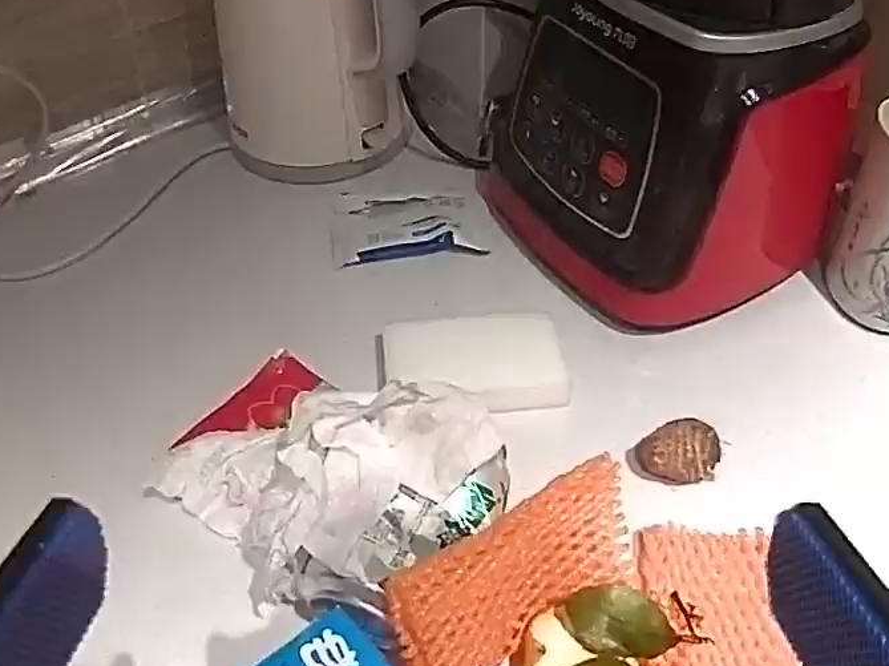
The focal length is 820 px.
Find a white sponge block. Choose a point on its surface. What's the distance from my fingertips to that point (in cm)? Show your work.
Where the fingertips would meet: at (432, 508), depth: about 13.1 cm
White sponge block: at (504, 360), depth: about 46.2 cm
Forward = object depth - fingertip depth = 46.2 - 13.1 = 33.1 cm
Right of the fingertips: about 4.0 cm
Down from the fingertips: about 0.2 cm
Total distance = sqrt(forward^2 + right^2 + down^2) = sqrt(33.1^2 + 4.0^2 + 0.2^2) = 33.3 cm
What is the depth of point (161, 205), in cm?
60.0
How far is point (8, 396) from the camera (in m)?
0.468
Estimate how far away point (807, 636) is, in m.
0.095
